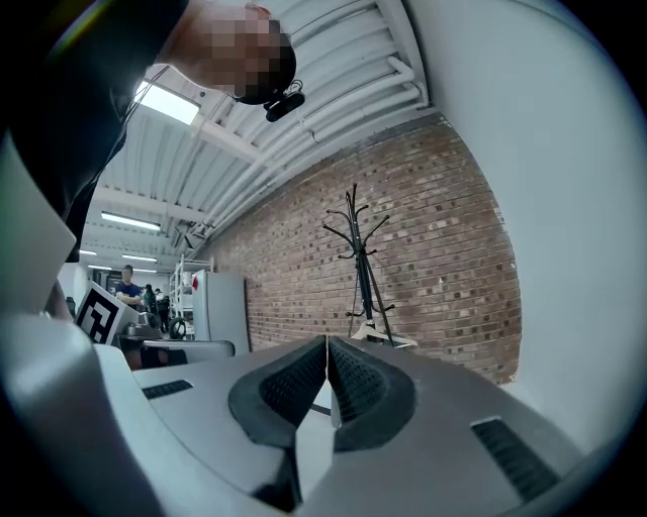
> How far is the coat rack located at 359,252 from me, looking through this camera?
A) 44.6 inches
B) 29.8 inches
B) 29.8 inches
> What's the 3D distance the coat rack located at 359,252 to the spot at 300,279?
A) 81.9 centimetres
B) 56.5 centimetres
A) 81.9 centimetres
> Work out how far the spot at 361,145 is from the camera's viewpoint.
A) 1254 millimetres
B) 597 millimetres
A) 1254 millimetres
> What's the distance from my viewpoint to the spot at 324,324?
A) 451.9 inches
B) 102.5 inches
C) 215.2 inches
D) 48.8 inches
D) 48.8 inches
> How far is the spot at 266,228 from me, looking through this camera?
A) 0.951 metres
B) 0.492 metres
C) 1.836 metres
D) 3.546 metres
C) 1.836 metres
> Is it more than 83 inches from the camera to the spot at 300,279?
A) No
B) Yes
A) No
